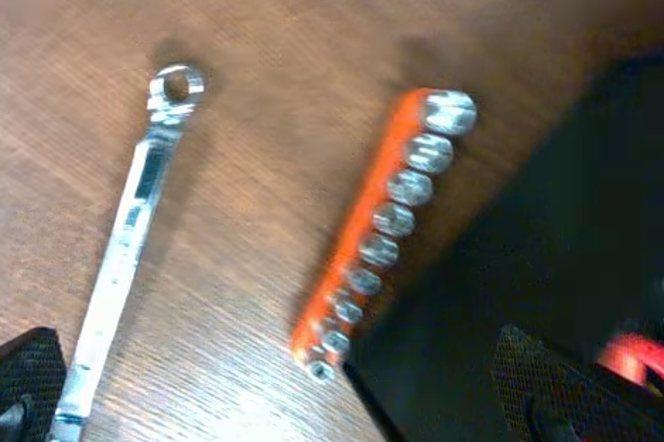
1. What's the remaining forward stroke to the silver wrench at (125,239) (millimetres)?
63mm
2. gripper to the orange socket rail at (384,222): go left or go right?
right
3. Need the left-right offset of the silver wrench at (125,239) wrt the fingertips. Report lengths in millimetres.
53mm left
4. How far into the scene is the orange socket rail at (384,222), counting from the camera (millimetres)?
169mm
